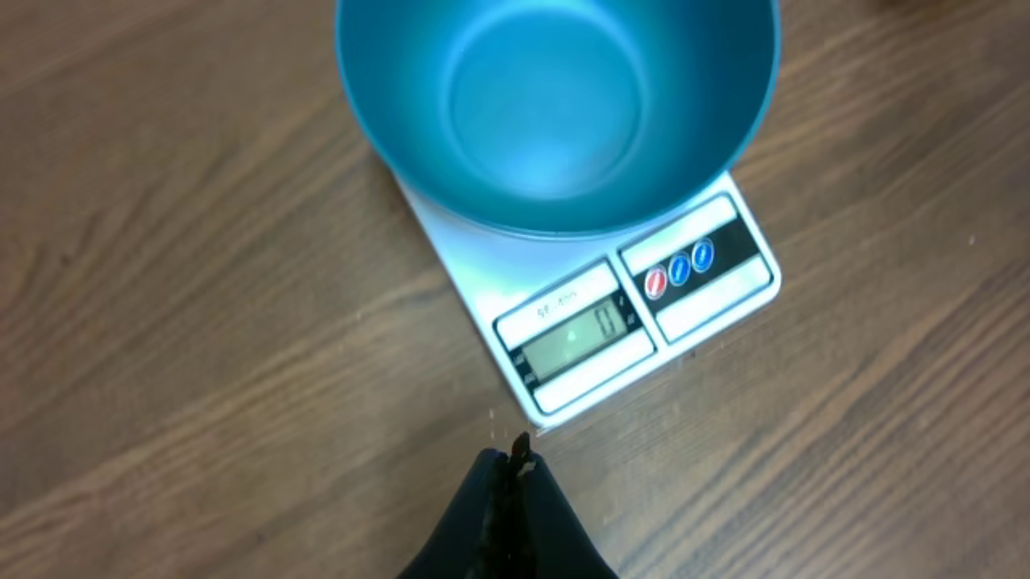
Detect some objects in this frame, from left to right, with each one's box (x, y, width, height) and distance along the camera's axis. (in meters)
blue plastic bowl: [338, 0, 443, 236]; 0.254 m
white digital kitchen scale: [401, 174, 380, 254]; 0.262 m

